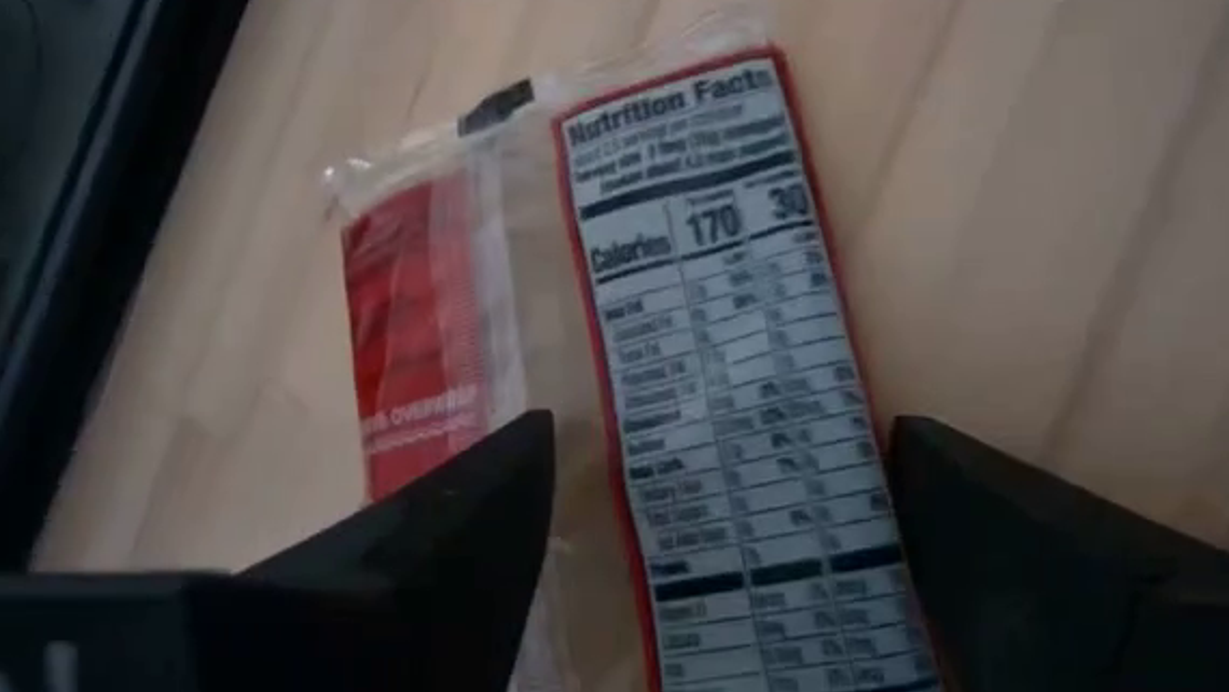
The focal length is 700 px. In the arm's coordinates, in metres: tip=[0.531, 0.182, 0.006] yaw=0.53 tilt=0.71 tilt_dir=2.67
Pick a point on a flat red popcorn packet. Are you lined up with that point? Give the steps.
Flat red popcorn packet: pixel (708, 389)
Spot straight below the gripper: (733, 449)
Offset right in the picture ≈ -0.003 m
Offset up in the picture ≈ 0.010 m
Picture right, in the arm's axes = (cos(yaw), sin(yaw)) = (cos(0.53), sin(0.53)) = (0.863, 0.506)
Picture up, in the arm's axes = (-sin(yaw), cos(yaw)) = (-0.506, 0.863)
Move = offset right × picture right + offset up × picture up = -0.003 × (0.863, 0.506) + 0.010 × (-0.506, 0.863) = (-0.008, 0.007) m
Target = tip + move = (0.531, 0.182) + (-0.008, 0.007) = (0.523, 0.189) m
Length of the move = √((-0.008)² + 0.007²) = 0.011 m
Lined up (within 0.02 m)? 0.011 < 0.02, so yes
